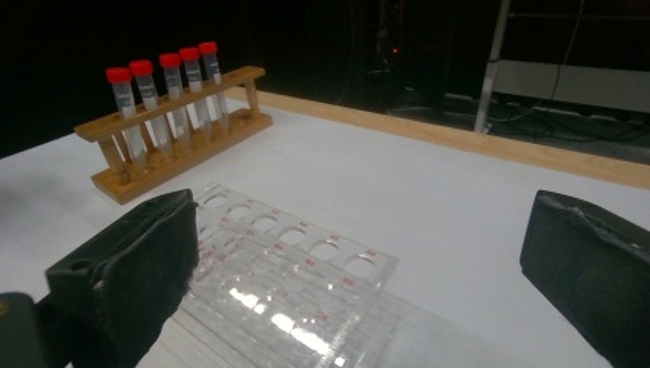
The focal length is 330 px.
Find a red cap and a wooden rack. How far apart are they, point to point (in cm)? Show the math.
Red cap: pixel (118, 74), depth: about 33.1 cm
Wooden rack: pixel (123, 180), depth: about 37.1 cm
Offset across the image: about 10.7 cm
Depth offset = 37.1 - 33.1 = 4.0 cm
Straight-line distance = sqrt(offset across the image^2 + depth offset^2) = sqrt(10.7^2 + 4.0^2) = 11.4 cm
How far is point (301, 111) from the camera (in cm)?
60.8
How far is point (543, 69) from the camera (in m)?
1.433
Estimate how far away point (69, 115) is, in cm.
99.0
